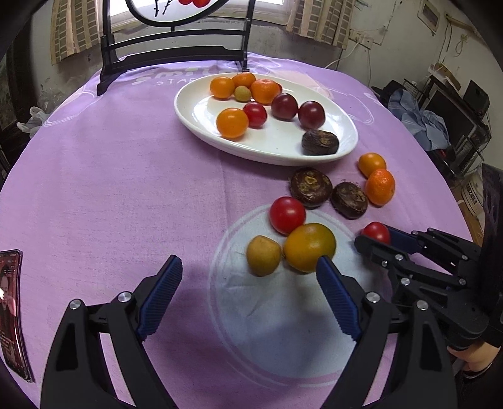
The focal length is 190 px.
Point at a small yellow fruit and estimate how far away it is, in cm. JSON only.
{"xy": [263, 255], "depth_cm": 13.0}
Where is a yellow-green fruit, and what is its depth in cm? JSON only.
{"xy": [310, 247], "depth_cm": 12.6}
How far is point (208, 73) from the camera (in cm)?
33.8
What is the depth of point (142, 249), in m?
0.137
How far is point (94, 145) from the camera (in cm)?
18.9
